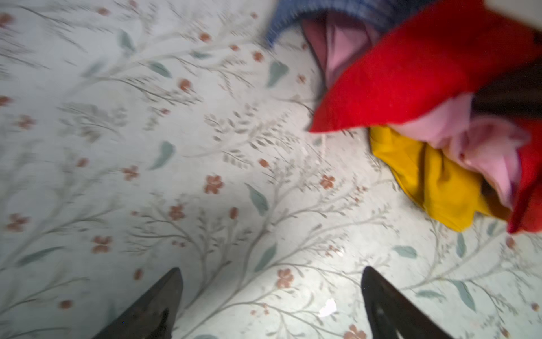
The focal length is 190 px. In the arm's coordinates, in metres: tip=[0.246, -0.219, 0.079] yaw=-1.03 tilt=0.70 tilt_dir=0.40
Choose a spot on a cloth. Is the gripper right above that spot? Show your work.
Cloth: at (458, 45)
Going straight down, the gripper lands at: (259, 253)
Error right in the picture: about 0.143 m
Error up in the picture: about 0.144 m
Picture right, in the arm's axes = (cos(yaw), sin(yaw)) = (cos(-1.03), sin(-1.03)) = (0.515, -0.857)
Picture up, in the arm's axes = (-sin(yaw), cos(yaw)) = (0.857, 0.515)
Move = error right * picture right + error up * picture up = 0.143 * (0.515, -0.857) + 0.144 * (0.857, 0.515) = (0.197, -0.048) m
New position = tip + move = (0.246, -0.219) + (0.197, -0.048) = (0.443, -0.267) m
Distance to move = sqrt(0.197^2 + (-0.048)^2) = 0.203 m
Lined up (within 0.02 m)? 0.203 >= 0.02, so no
